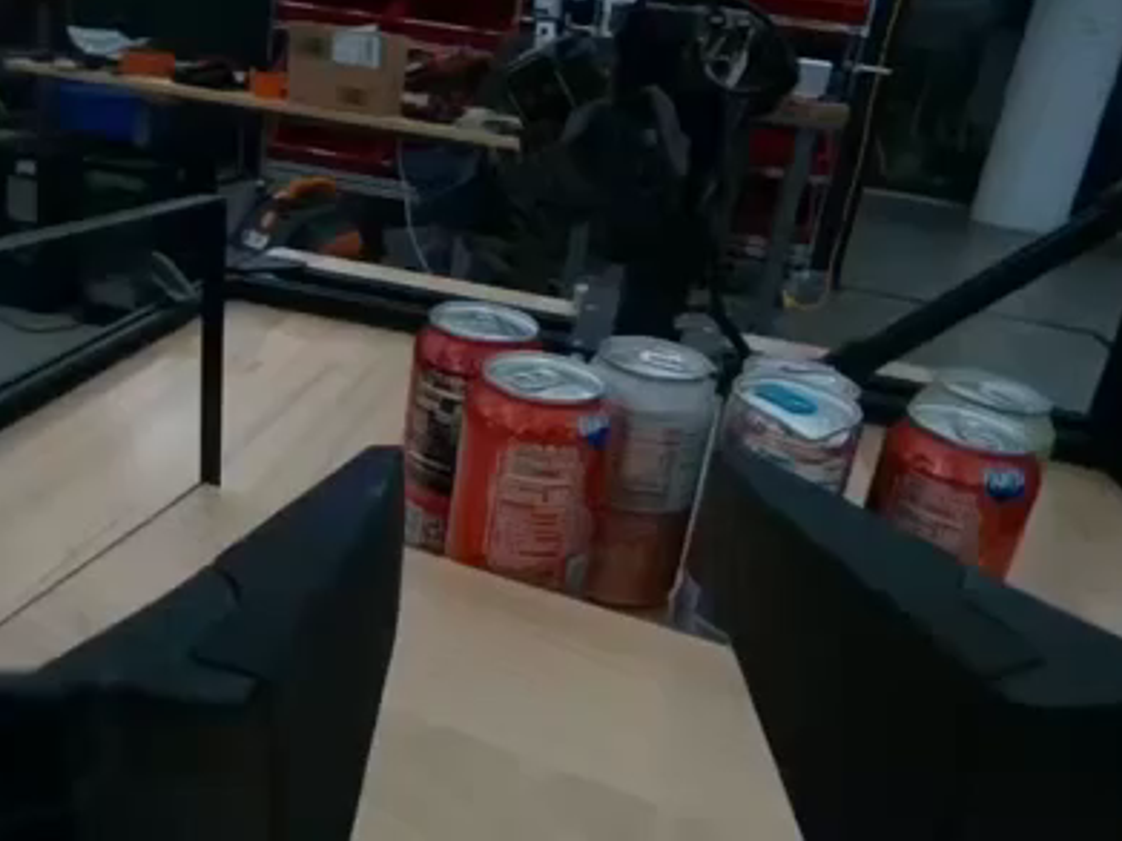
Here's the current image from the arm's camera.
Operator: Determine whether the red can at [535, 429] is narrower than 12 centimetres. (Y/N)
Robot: Y
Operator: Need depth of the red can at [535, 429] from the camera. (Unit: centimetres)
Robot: 38.0 centimetres.
